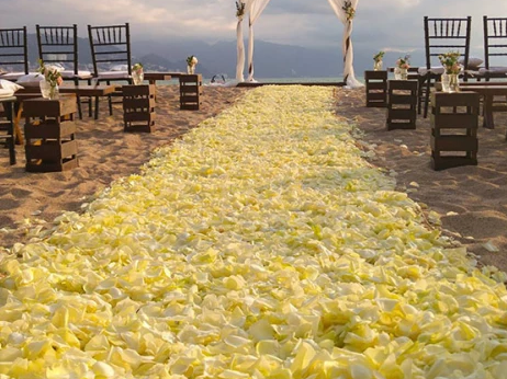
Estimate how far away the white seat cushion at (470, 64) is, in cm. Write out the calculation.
Edges: (460, 63), (482, 63)
Actual size ≈ 32.1 cm
Size in the image = 482 - 460 = 22 px
Focal length ≈ 580 px
Depth = focal length * actual size / size in the image = 580 * 32.1 / 22 = 846.3 cm
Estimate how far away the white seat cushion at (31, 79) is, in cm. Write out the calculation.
Edges: (16, 81), (44, 77)
Actual size ≈ 33.5 cm
Size in the image = sqrt((44 - 16)^2 + (81 - 77)^2) = 28 px
Depth = focal length * actual size / size in the image = 580 * 33.5 / 28 = 693.9 cm
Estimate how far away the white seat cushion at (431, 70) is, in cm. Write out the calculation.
Edges: (418, 71), (443, 70)
Actual size ≈ 32.4 cm
Size in the image = sqrt((443 - 418)^2 + (71 - 70)^2) = 25 px
Depth = focal length * actual size / size in the image = 580 * 32.4 / 25 = 751.7 cm
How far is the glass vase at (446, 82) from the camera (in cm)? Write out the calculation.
Edges: (445, 73), (446, 92)
Actual size ≈ 15.0 cm
Size in the image = sqrt((446 - 445)^2 + (92 - 73)^2) = 19 px
Depth = focal length * actual size / size in the image = 580 * 15.0 / 19 = 457.9 cm
